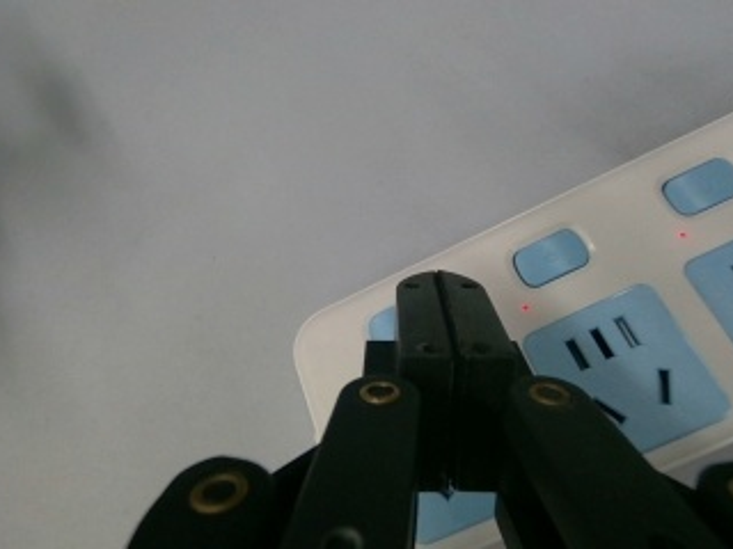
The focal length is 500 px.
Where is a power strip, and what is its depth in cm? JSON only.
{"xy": [672, 280], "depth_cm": 11.8}
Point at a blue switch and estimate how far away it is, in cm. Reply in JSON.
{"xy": [711, 184], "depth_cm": 12.4}
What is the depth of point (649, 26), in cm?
17.8
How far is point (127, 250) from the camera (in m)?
0.21
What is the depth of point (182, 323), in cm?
18.8
